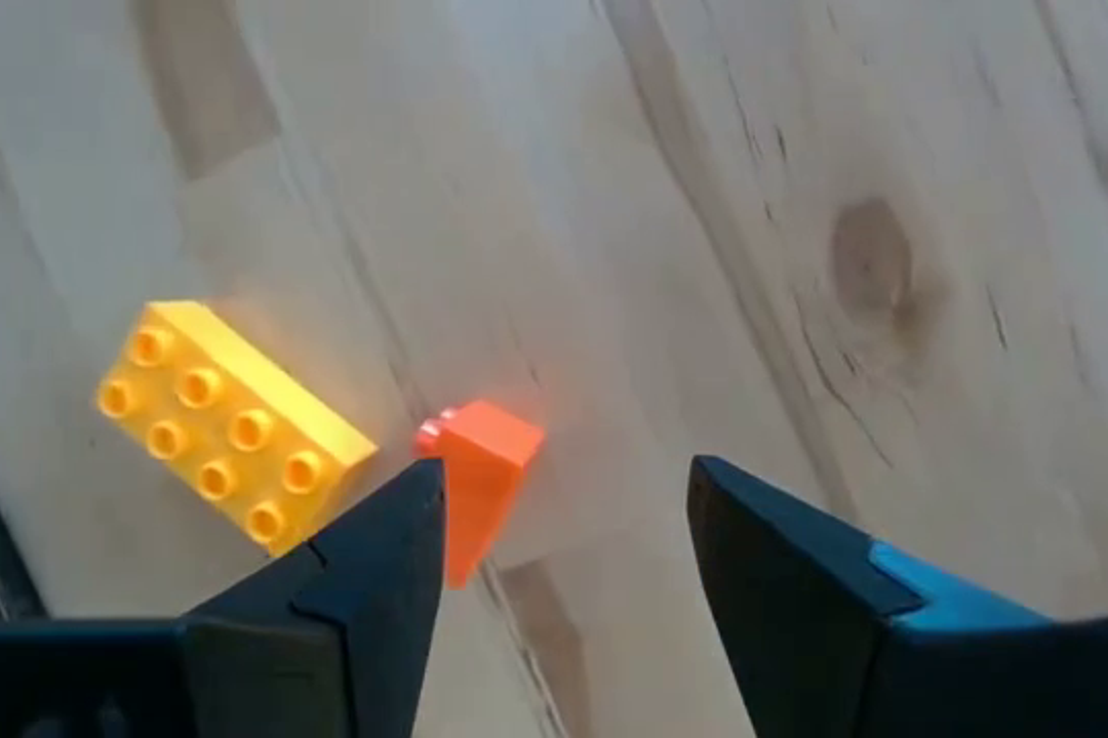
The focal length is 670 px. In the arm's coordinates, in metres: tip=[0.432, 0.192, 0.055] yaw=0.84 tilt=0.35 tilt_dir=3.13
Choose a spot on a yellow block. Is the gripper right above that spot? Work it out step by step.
Yellow block: at (232, 427)
Where the gripper would land: (608, 424)
Offset right in the image ≈ -0.086 m
Offset up in the image ≈ 0.000 m
Image right, in the arm's axes = (cos(yaw), sin(yaw)) = (cos(0.84), sin(0.84)) = (0.667, 0.745)
Image up, in the arm's axes = (-sin(yaw), cos(yaw)) = (-0.745, 0.667)
Move = offset right × image right + offset up × image up = -0.086 × (0.667, 0.745) + 0.000 × (-0.745, 0.667) = (-0.057, -0.064) m
Goal = tip + move = (0.432, 0.192) + (-0.057, -0.064) = (0.375, 0.128) m
Length of the move = √((-0.057)² + (-0.064)²) = 0.086 m
Lined up (within 0.02 m)? 0.086 ≥ 0.02, so no
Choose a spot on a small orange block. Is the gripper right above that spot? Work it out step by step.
Small orange block: at (481, 470)
Where the gripper would land: (608, 424)
Offset right in the image ≈ -0.024 m
Offset up in the image ≈ -0.005 m
Image right, in the arm's axes = (cos(yaw), sin(yaw)) = (cos(0.84), sin(0.84)) = (0.667, 0.745)
Image up, in the arm's axes = (-sin(yaw), cos(yaw)) = (-0.745, 0.667)
Move = offset right × image right + offset up × image up = -0.024 × (0.667, 0.745) + (-0.005) × (-0.745, 0.667) = (-0.012, -0.021) m
Goal = tip + move = (0.432, 0.192) + (-0.012, -0.021) = (0.420, 0.171) m
Length of the move = √((-0.012)² + (-0.021)²) = 0.024 m
Lined up (within 0.02 m)? 0.024 ≥ 0.02, so no
